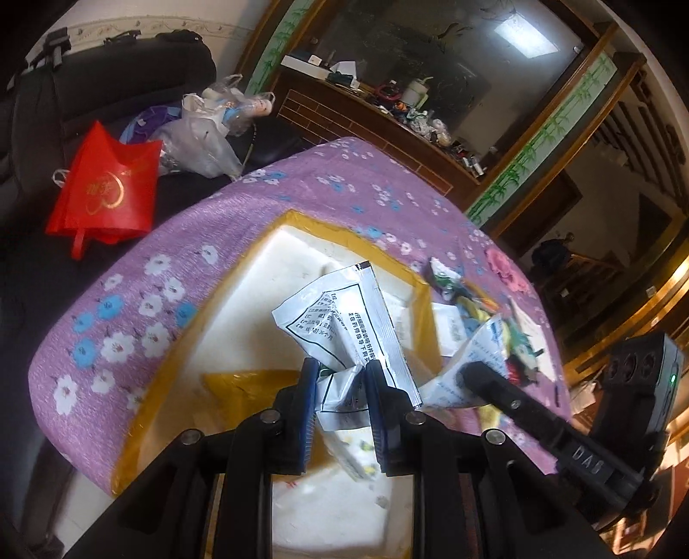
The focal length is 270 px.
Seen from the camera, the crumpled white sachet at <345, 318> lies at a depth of 0.13 m.
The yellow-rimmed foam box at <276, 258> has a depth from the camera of 0.26 m.
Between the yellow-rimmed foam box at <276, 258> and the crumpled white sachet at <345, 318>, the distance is 0.16 m.
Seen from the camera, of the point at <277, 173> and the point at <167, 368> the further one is the point at <277, 173>.
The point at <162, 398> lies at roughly 0.13 m from the camera.
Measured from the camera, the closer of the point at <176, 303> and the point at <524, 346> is the point at <176, 303>.
